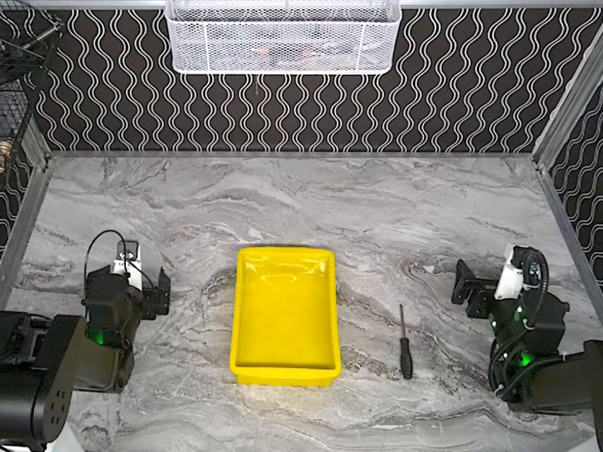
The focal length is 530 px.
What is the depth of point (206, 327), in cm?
96.2
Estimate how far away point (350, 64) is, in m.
0.925
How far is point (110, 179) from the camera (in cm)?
119.2
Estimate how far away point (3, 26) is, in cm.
100.8
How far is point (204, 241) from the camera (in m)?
1.082
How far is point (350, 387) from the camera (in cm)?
89.1
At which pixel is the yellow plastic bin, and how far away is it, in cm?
(283, 332), 94.5 cm
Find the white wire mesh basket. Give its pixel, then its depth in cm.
(360, 37), 88.1 cm
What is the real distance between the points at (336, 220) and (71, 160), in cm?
62.7
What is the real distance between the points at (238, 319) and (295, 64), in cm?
45.1
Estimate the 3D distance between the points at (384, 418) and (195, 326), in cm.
36.0
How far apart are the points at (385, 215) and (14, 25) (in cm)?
83.3
